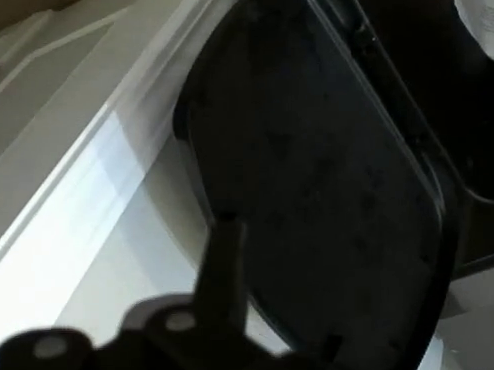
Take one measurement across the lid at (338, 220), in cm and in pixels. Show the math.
True size ≈ 40.4 cm
Endpoints: (224, 20), (419, 361)
Size in the image = √((419 - 224)² + (361 - 20)²) = 393 px
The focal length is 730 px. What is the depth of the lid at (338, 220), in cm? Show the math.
Distance = focal length · true size / size in the image = 730 · 40.4 / 393 = 75.0 cm
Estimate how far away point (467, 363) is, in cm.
97.7
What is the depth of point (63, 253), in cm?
54.9
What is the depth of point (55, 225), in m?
0.549
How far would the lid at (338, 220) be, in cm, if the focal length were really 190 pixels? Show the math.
Distance = focal length · true size / size in the image = 190 · 40.4 / 393 = 19.5 cm
